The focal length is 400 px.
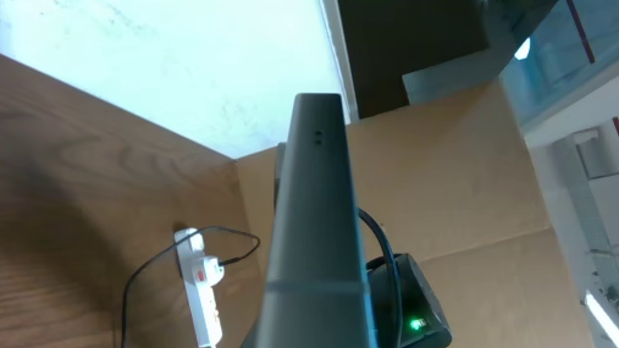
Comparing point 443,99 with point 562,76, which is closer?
point 443,99

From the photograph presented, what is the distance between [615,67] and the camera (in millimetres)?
2159

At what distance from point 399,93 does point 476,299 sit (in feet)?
1.89

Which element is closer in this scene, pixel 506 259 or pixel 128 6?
pixel 128 6

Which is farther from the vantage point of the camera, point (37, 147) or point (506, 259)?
point (506, 259)

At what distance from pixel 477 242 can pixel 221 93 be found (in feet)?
2.39

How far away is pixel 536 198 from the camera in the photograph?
3.233 feet

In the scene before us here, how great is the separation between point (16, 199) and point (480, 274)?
3.169ft

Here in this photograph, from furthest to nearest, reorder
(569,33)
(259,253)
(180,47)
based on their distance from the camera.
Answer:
(569,33), (259,253), (180,47)

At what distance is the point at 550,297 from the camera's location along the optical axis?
956 mm

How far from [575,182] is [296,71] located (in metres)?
3.33

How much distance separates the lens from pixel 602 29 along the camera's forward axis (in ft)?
7.82

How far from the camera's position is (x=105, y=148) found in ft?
1.94

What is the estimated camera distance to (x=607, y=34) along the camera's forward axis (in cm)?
235.5

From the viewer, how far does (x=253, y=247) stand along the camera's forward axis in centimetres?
112.3

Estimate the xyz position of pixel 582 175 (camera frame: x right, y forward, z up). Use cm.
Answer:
(218.0, 308.1, -1.0)

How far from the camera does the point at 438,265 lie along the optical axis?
39.90 inches

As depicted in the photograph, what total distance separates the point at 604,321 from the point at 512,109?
2.86 m

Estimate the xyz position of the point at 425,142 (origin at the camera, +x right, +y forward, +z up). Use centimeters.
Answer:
(31.1, 105.7, 8.4)

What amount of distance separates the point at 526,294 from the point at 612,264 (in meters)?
2.59

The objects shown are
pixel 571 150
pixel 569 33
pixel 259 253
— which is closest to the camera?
pixel 259 253

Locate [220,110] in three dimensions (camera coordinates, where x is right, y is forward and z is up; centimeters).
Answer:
(-17.5, 79.1, 12.5)

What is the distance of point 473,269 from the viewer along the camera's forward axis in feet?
3.27
